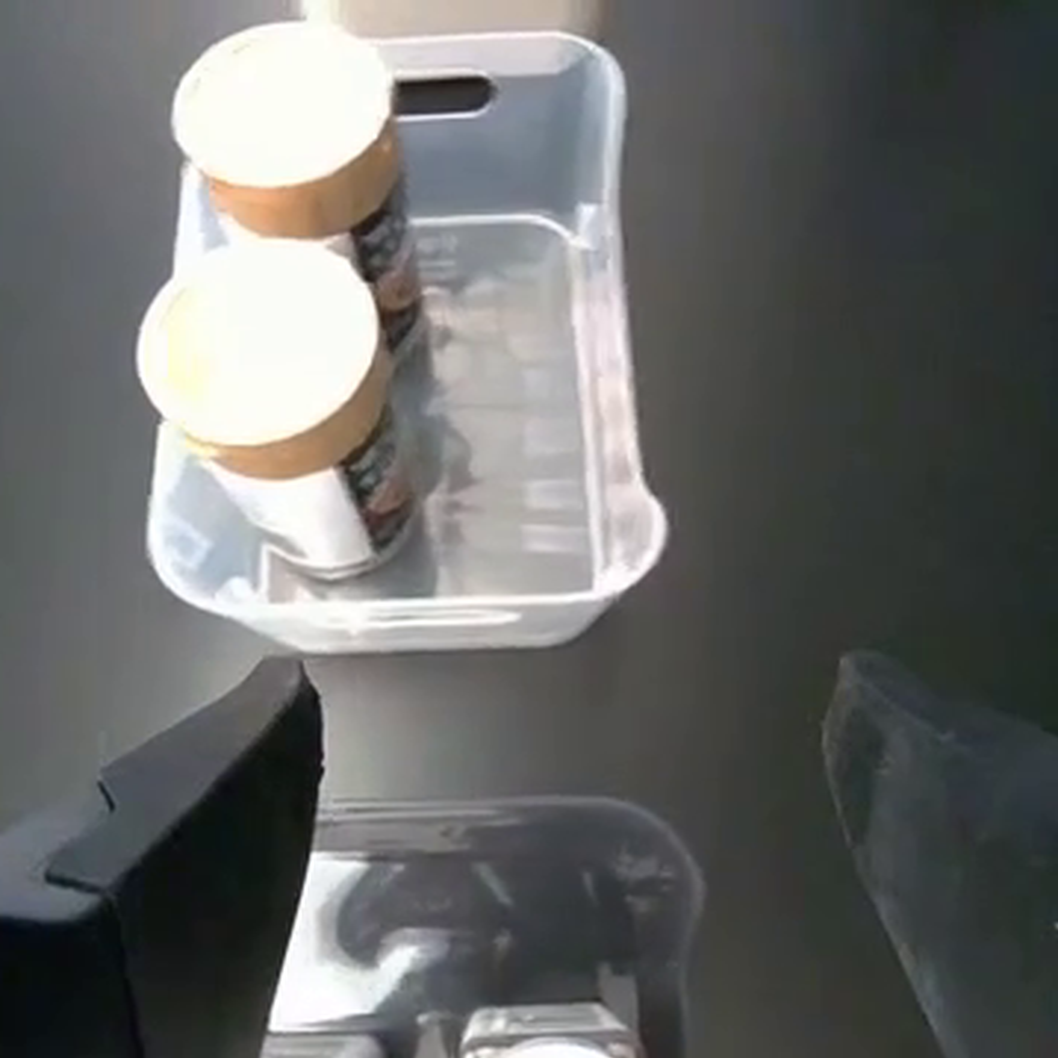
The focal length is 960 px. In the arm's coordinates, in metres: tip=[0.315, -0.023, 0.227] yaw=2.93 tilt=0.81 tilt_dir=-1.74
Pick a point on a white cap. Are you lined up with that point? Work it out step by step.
White cap: at (287, 89)
Spot straight below the gripper: (548, 903)
Gap right in the image ≈ -0.068 m
Gap up in the image ≈ 0.203 m
Image right, in the arm's axes = (cos(yaw), sin(yaw)) = (cos(2.93), sin(2.93)) = (-0.978, 0.210)
Image up, in the arm's axes = (-sin(yaw), cos(yaw)) = (-0.210, -0.978)
Move = gap right × image right + gap up × image up = -0.068 × (-0.978, 0.210) + 0.203 × (-0.210, -0.978) = (0.024, -0.213) m
Goal = tip + move = (0.315, -0.023) + (0.024, -0.213) = (0.339, -0.236) m
Distance to move = √(0.024² + (-0.213)²) = 0.214 m
Lined up (within 0.02 m)? 0.214 ≥ 0.02, so no
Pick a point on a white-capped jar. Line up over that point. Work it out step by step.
White-capped jar: at (260, 337)
Spot straight below the gripper: (548, 903)
Gap right in the image ≈ -0.069 m
Gap up in the image ≈ 0.119 m
Image right, in the arm's axes = (cos(yaw), sin(yaw)) = (cos(2.93), sin(2.93)) = (-0.978, 0.210)
Image up, in the arm's axes = (-sin(yaw), cos(yaw)) = (-0.210, -0.978)
Move = gap right × image right + gap up × image up = -0.069 × (-0.978, 0.210) + 0.119 × (-0.210, -0.978) = (0.042, -0.131) m
Goal = tip + move = (0.315, -0.023) + (0.042, -0.131) = (0.357, -0.154) m
Distance to move = √(0.042² + (-0.131)²) = 0.138 m
Lined up before the move (within 0.02 m)? 0.138 ≥ 0.02, so no
